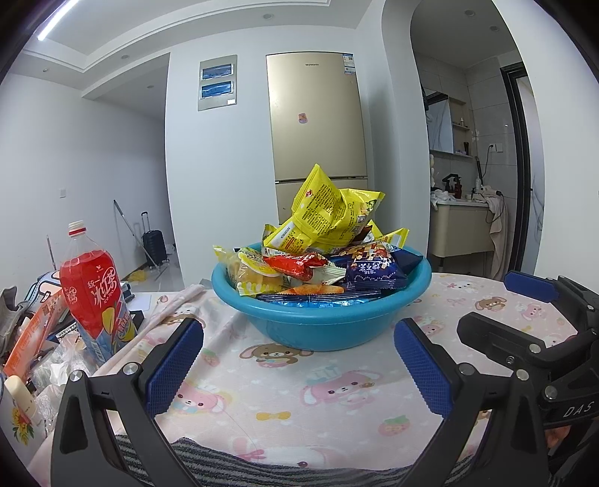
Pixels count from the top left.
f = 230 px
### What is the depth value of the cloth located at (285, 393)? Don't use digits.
twenty-two centimetres

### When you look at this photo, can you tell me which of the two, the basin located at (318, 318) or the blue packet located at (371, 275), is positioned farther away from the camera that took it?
the blue packet

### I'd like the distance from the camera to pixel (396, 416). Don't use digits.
seventeen centimetres

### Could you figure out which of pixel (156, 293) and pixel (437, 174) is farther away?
pixel (437, 174)

